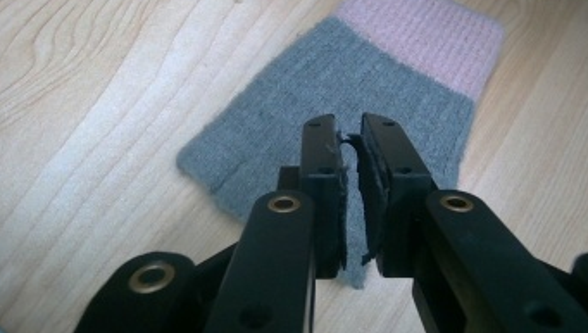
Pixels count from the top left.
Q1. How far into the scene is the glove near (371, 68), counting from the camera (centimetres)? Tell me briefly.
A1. Maybe 18.5 cm.

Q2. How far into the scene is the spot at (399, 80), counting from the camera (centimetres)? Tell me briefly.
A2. Maybe 18.6 cm.

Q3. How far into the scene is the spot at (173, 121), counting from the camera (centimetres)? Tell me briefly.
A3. Maybe 17.0 cm.

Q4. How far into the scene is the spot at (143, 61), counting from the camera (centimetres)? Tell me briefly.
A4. Maybe 17.6 cm.

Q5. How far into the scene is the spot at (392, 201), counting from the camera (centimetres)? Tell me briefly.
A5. Maybe 8.1 cm.

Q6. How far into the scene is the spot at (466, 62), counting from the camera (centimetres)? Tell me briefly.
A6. Maybe 19.6 cm.

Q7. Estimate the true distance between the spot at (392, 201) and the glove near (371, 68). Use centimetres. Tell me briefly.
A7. My estimate is 12.0 cm.

